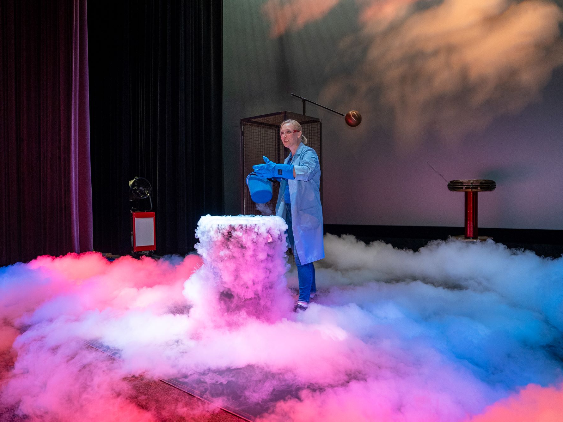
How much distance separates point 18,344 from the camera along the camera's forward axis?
1839mm

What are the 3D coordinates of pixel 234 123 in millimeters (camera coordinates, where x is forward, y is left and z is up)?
(6430, 789, 1466)

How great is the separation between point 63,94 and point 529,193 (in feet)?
17.3

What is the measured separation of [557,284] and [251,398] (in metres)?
2.24

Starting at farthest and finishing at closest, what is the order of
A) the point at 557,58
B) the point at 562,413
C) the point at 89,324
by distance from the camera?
the point at 557,58 > the point at 89,324 > the point at 562,413

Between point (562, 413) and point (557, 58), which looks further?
point (557, 58)

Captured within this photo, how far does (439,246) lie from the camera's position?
401cm

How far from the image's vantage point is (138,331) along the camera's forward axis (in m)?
2.04

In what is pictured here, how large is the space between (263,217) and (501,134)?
12.0ft

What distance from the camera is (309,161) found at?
2394mm

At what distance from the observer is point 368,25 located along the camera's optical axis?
5.28 m

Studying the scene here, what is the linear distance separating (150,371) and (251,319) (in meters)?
0.62

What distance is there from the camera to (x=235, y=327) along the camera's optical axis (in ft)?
6.73

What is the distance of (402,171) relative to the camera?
520 centimetres

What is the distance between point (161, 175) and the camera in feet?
15.6

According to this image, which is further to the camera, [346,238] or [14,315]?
[346,238]

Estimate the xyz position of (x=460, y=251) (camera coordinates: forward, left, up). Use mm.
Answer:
(3792, -1725, -392)

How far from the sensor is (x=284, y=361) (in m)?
1.68

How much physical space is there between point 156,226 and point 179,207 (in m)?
0.46

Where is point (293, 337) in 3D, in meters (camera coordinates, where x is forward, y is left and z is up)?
(1.91, -0.06, -0.63)

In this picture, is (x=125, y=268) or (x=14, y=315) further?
(x=125, y=268)

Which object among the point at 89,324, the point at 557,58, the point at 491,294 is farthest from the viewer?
the point at 557,58

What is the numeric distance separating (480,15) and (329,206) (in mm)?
2993
